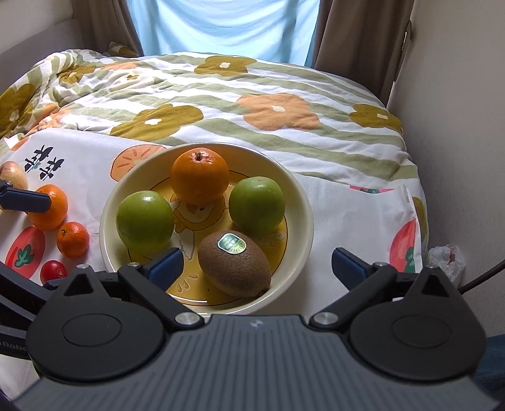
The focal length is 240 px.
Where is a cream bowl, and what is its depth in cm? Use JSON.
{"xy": [303, 202], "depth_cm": 22.3}
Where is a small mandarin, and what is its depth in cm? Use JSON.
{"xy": [73, 239], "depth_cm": 17.8}
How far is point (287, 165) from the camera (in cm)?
58.0
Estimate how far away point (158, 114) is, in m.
0.693
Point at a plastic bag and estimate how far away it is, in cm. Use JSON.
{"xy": [447, 256], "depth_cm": 51.4}
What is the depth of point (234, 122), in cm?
68.0
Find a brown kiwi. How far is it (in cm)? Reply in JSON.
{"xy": [235, 269], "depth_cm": 16.3}
